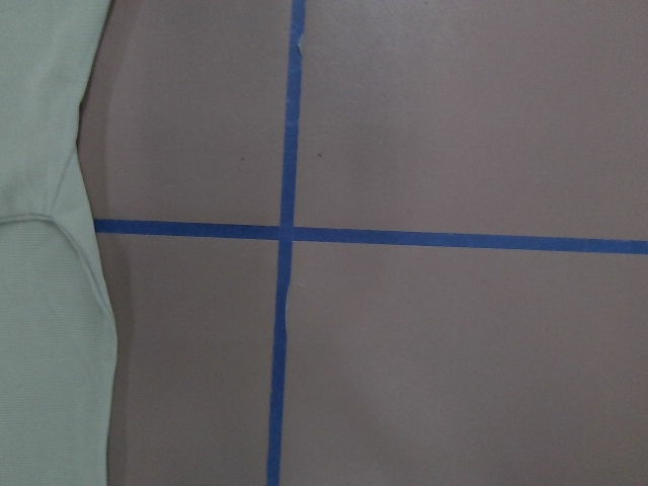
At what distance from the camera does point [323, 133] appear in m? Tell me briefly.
Close to 0.334 m.
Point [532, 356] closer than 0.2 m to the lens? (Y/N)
N
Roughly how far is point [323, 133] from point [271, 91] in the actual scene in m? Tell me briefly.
Around 0.047 m, point to point.
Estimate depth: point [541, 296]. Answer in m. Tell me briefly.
I'd estimate 0.342 m.
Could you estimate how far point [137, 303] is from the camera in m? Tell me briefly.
Its depth is about 0.336 m.
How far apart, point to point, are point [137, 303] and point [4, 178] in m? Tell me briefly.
The distance is about 0.126 m.
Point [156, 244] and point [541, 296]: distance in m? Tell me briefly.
The distance is about 0.281 m.
